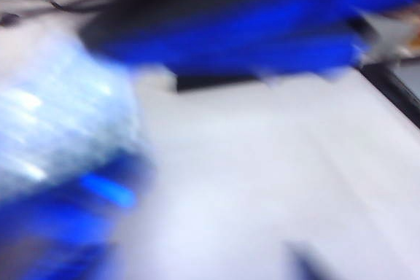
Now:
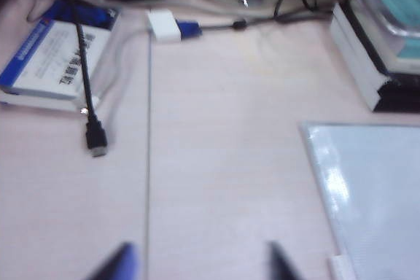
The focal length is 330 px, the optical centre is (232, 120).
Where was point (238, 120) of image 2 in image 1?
out of view
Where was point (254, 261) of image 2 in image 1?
out of view
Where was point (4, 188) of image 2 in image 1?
out of view
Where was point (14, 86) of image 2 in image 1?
out of view
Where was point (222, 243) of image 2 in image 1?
out of view
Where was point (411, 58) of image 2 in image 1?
hidden
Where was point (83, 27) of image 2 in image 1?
out of view
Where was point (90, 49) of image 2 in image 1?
out of view
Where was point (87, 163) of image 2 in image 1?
out of view
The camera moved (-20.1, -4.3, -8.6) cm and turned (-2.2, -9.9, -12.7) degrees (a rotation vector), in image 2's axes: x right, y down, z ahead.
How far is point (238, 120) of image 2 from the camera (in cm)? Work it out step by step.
Match in image 1: out of view, so can't triangulate
Estimated depth ≈ 43.1 cm
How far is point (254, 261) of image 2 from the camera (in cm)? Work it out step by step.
Match in image 1: out of view, so can't triangulate
Estimated depth ≈ 31.7 cm
